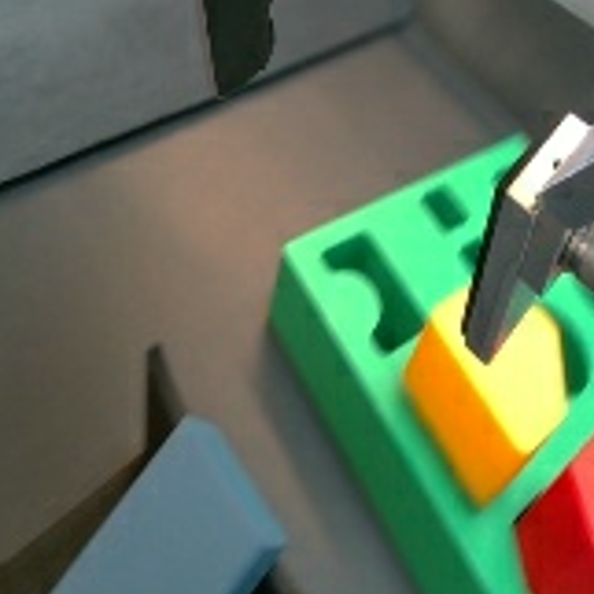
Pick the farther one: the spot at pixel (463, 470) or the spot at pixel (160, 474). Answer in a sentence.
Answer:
Of the spot at pixel (463, 470) and the spot at pixel (160, 474), the one sitting further away is the spot at pixel (463, 470).
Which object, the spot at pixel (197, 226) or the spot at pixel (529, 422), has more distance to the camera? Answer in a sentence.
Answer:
Given the spot at pixel (197, 226) and the spot at pixel (529, 422), the farther one from the lens is the spot at pixel (197, 226).
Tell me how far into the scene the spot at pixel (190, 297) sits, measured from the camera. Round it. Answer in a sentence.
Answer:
The picture puts the spot at pixel (190, 297) at a depth of 36 cm.
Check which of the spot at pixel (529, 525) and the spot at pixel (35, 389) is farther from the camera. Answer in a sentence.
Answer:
Seen from the camera, of the spot at pixel (529, 525) and the spot at pixel (35, 389) the further one is the spot at pixel (35, 389).
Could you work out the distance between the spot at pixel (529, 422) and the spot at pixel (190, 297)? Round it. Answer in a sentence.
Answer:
Measured in 3D, the distance from the spot at pixel (529, 422) to the spot at pixel (190, 297) is 21 cm.
